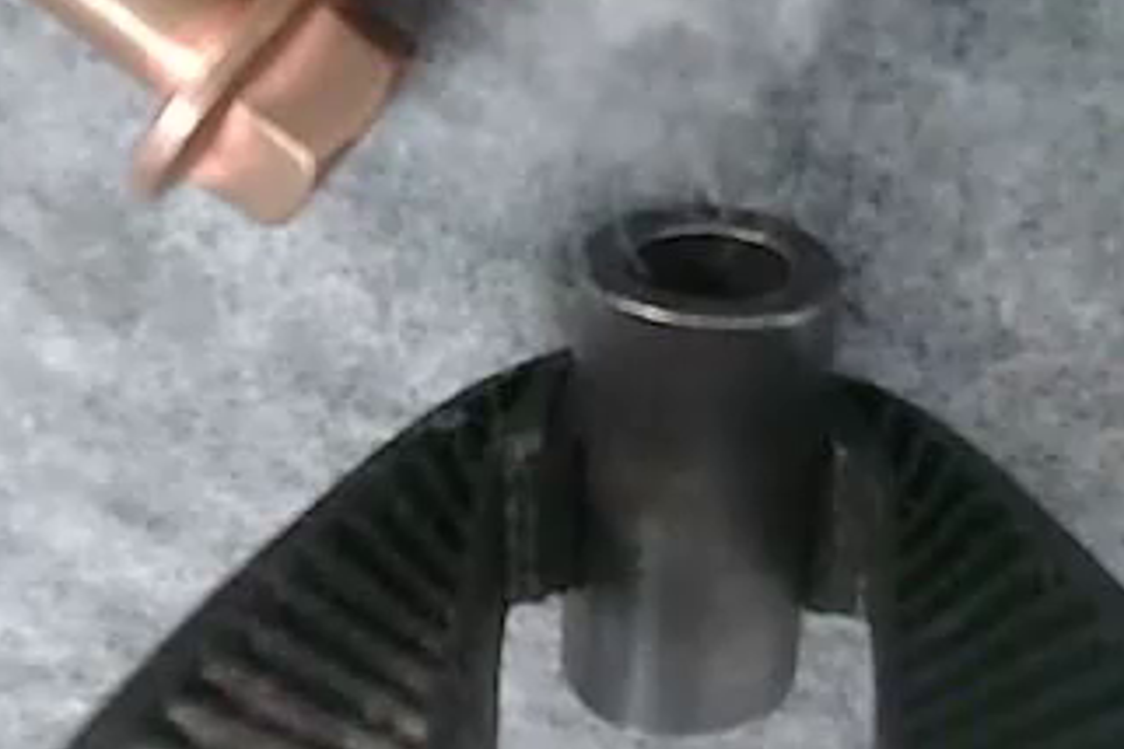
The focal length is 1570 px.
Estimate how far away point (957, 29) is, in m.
0.11
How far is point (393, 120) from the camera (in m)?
0.11
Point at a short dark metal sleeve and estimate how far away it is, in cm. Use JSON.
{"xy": [705, 306], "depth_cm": 10.2}
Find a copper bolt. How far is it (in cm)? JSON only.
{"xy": [267, 75], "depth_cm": 9.5}
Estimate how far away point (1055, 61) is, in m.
0.11
